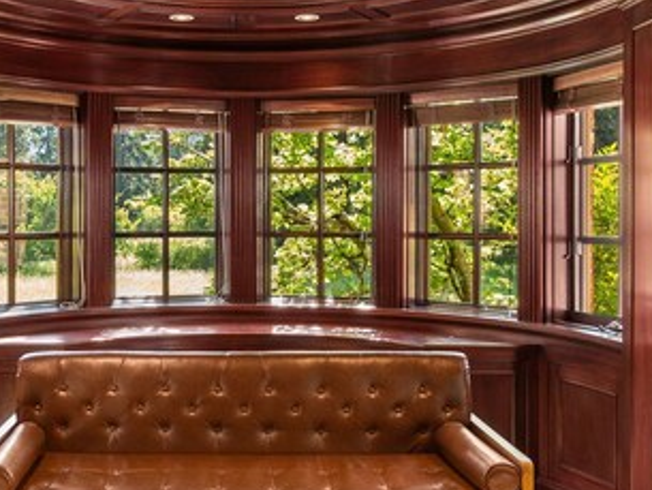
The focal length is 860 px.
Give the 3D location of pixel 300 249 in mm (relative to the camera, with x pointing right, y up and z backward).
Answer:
(-177, -28, -5652)

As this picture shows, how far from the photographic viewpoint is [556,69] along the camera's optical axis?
4668mm

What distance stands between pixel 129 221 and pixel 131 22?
1.25 m

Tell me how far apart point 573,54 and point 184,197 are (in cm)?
252

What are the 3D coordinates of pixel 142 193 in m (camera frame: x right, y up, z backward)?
(-1.20, 0.33, -5.48)

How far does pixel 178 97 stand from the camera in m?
5.44

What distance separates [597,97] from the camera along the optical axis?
4.55 meters

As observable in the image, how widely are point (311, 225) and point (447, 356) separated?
209cm

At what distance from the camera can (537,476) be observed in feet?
15.5

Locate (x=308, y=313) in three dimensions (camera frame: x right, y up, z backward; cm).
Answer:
(-12, -43, -548)

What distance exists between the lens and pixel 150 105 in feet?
17.7

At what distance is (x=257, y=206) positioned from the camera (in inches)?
220

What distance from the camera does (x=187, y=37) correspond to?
5354mm

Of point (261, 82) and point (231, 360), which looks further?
point (261, 82)

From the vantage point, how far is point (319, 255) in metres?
5.63

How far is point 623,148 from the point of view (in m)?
3.94

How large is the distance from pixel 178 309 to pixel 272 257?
2.35 feet

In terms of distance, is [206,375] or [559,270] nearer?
[206,375]

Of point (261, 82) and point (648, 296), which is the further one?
point (261, 82)

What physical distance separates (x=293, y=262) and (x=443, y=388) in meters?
2.17

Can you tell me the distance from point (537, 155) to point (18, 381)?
2.97 meters
